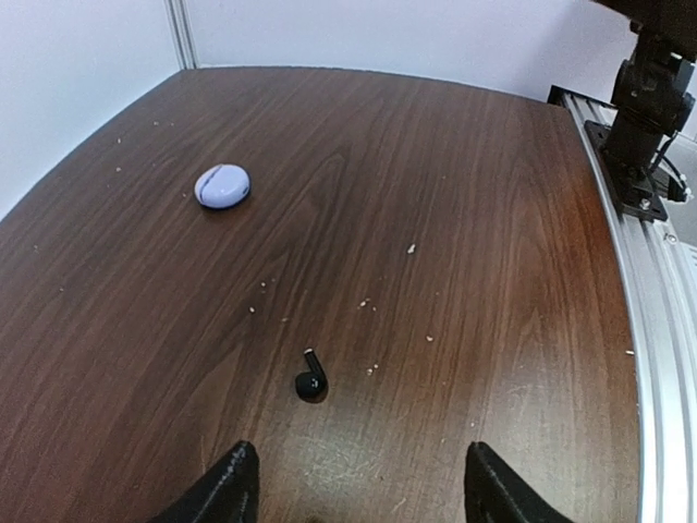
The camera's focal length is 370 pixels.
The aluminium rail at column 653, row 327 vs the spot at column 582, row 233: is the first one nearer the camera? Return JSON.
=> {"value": true}
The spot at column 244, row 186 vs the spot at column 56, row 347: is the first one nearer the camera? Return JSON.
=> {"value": false}
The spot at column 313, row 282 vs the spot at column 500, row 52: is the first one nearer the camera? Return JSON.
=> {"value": true}
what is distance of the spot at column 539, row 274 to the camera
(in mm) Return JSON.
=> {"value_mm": 257}
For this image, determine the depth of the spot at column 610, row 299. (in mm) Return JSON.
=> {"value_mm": 241}
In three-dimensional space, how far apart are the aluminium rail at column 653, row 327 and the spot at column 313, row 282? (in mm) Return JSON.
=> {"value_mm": 268}
